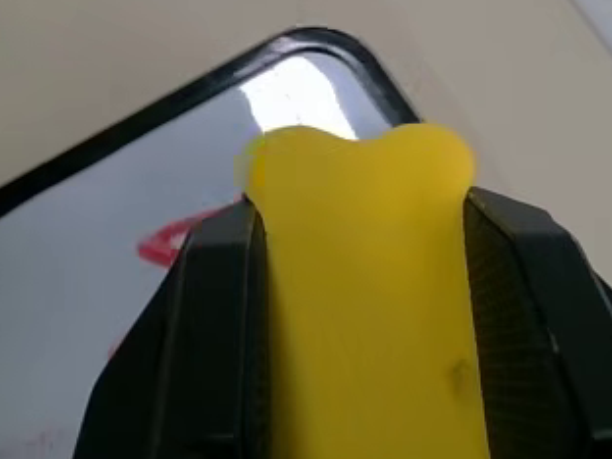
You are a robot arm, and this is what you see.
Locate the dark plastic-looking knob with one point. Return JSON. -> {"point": null}
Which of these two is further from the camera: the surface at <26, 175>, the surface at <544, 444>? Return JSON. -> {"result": "surface at <26, 175>"}
